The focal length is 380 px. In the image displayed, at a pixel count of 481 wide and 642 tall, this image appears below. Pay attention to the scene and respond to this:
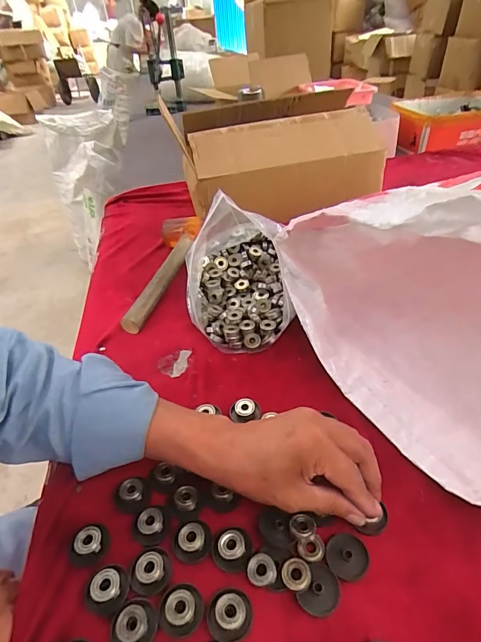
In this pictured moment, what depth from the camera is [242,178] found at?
721 millimetres

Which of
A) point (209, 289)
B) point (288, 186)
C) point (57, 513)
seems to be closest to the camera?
point (57, 513)

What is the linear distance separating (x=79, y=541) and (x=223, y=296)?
345 millimetres

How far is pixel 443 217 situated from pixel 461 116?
0.955 metres

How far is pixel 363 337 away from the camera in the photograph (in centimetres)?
49.1

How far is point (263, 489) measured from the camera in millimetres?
293

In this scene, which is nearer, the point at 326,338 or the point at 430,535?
the point at 430,535

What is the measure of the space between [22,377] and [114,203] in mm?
727

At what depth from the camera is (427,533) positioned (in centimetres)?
30.9

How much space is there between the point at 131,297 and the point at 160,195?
0.436 metres

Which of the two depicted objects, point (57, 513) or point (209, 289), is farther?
point (209, 289)

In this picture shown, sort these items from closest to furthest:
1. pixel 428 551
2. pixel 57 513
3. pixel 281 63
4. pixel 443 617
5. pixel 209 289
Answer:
1. pixel 443 617
2. pixel 428 551
3. pixel 57 513
4. pixel 209 289
5. pixel 281 63

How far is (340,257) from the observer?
0.555 m

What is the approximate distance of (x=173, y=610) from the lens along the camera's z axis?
0.915ft

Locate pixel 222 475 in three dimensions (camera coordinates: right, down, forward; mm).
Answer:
(-14, 121, 301)

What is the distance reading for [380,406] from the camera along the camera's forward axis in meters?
0.402

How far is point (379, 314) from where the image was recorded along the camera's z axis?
1.769 ft

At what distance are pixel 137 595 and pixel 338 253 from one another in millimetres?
457

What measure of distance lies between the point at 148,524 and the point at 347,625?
168 millimetres

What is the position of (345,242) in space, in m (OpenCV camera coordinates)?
(0.155, -0.115, 0.563)

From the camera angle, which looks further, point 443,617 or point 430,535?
point 430,535

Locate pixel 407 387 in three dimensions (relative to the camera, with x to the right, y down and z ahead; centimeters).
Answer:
(18.4, 7.3, 42.3)

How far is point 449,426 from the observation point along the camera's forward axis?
14.84 inches
